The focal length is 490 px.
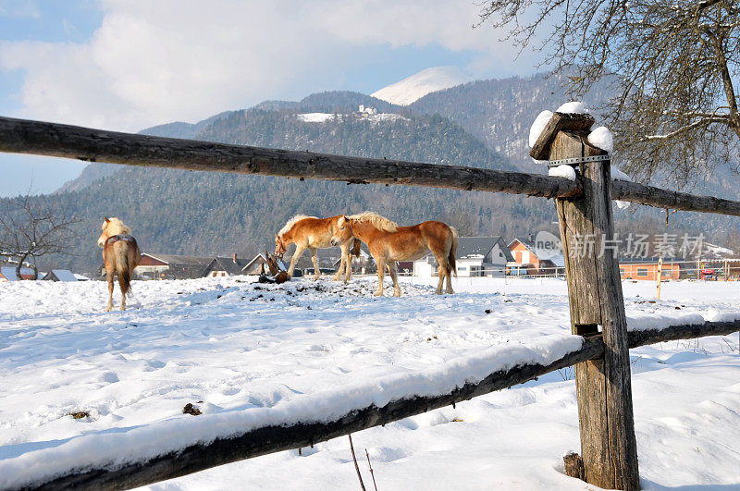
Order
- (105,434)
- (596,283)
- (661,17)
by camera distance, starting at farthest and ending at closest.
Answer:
(661,17)
(596,283)
(105,434)

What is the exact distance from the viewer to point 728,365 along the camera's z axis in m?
4.75

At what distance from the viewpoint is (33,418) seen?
10.6ft

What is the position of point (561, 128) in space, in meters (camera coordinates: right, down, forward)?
(0.97, -0.59, 2.50)

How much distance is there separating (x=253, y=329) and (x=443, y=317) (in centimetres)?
283

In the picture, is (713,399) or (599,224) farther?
(713,399)

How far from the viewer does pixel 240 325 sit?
7293 millimetres

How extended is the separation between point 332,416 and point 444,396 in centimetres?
44

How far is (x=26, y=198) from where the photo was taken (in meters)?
26.2

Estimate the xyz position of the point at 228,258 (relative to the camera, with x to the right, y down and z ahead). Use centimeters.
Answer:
(-1982, 182, 6900)

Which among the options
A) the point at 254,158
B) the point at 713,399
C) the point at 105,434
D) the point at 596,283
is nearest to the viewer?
the point at 105,434

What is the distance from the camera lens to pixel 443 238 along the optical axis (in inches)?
468

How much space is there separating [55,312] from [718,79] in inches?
535

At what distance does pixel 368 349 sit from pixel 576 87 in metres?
6.97

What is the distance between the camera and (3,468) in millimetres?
885

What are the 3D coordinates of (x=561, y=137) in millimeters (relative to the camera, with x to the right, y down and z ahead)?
(977, -554, 2512)

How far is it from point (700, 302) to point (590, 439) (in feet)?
44.7

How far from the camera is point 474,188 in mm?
2246

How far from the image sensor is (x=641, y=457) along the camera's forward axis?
8.44ft

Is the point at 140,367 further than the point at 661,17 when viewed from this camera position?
No

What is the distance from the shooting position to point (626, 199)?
110 inches

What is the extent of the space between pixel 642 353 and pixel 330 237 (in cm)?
909
